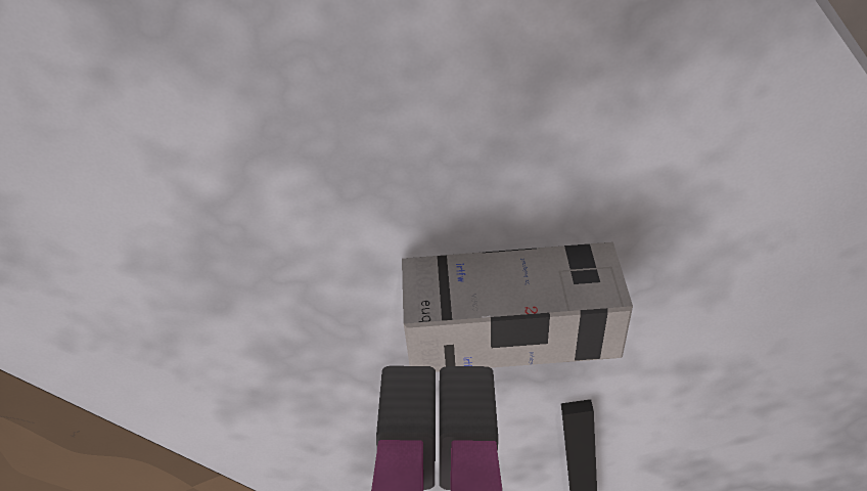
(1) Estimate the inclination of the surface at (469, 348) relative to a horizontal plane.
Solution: 0 degrees.
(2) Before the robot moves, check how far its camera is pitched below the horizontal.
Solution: 44 degrees.
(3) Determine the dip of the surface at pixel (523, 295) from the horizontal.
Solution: 90 degrees.
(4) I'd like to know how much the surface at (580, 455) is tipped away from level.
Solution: 0 degrees.
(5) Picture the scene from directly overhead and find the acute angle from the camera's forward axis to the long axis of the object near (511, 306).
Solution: 89 degrees.
